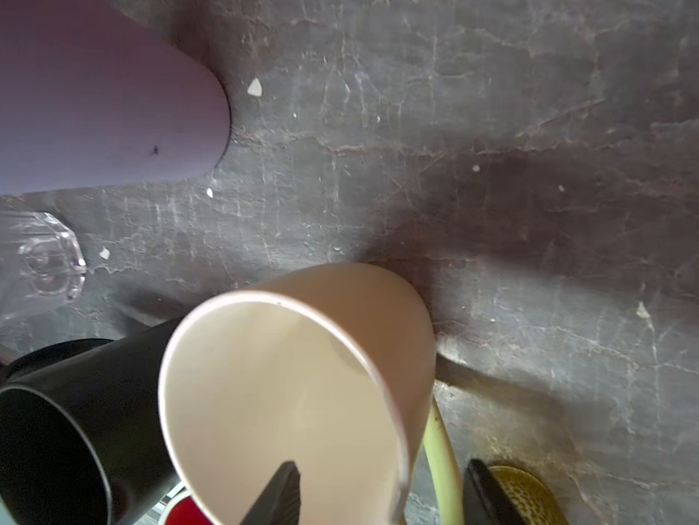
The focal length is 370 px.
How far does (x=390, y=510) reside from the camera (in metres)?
0.100

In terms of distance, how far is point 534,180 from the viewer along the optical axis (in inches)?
6.34

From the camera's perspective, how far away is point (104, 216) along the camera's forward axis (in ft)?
0.867

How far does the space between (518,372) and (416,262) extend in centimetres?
7.3

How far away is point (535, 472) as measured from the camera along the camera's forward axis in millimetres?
179

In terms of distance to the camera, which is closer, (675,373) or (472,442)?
(675,373)

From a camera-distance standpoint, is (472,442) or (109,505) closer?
(109,505)

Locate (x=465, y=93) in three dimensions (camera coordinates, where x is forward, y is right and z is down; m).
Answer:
(0.167, 0.054, -0.072)

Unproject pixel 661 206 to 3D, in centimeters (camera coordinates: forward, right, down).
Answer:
(14.4, 13.1, -2.2)

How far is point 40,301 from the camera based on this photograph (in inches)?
10.37

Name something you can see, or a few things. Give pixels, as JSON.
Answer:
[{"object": "black mug", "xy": [59, 454]}, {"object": "olive glass", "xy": [538, 500]}]

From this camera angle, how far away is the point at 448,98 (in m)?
0.170

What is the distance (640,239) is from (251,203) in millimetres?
196

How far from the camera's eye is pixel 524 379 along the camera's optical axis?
175mm

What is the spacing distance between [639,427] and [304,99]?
0.731 feet

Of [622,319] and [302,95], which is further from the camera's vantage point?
[302,95]

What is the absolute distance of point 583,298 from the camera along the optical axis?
0.160 metres

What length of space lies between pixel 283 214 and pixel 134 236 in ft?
0.380
